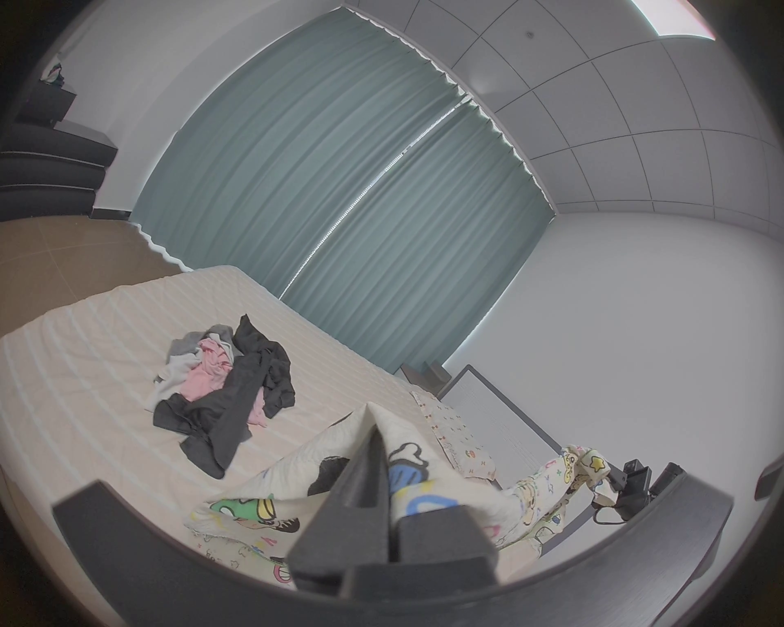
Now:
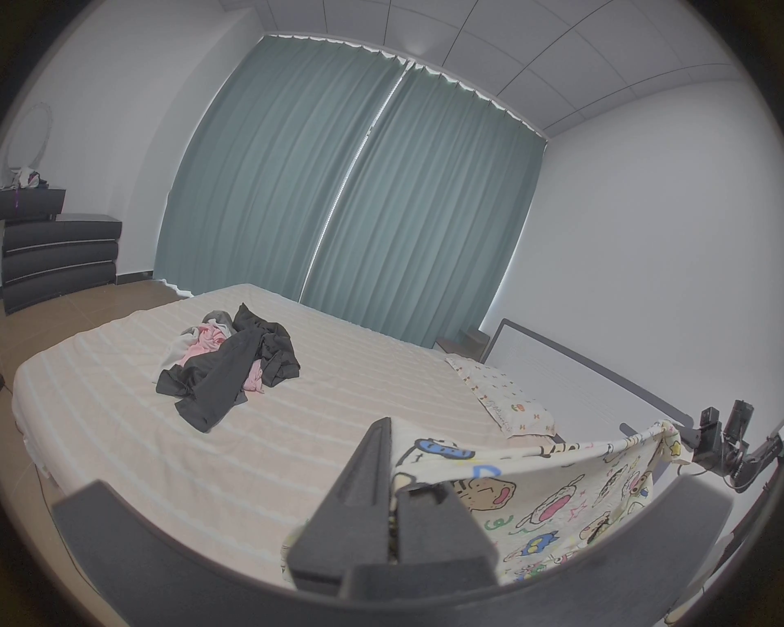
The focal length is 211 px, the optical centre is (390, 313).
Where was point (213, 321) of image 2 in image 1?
[216, 337]
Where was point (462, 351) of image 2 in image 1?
[423, 383]
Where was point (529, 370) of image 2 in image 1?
[482, 418]
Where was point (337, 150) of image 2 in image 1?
[369, 156]
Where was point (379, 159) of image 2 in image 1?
[405, 181]
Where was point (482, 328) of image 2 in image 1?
[445, 366]
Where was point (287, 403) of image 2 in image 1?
[288, 439]
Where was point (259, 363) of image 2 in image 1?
[261, 392]
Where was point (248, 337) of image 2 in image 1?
[257, 367]
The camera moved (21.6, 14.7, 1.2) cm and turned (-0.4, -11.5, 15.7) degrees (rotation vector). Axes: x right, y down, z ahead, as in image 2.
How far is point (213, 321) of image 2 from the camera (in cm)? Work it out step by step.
Same point in image 1: (216, 337)
Lens distortion: too large to triangulate
Estimated depth: about 53.6 cm
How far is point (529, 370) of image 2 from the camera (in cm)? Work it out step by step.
Same point in image 1: (482, 418)
Lens distortion: too large to triangulate
Estimated depth: about 120.4 cm
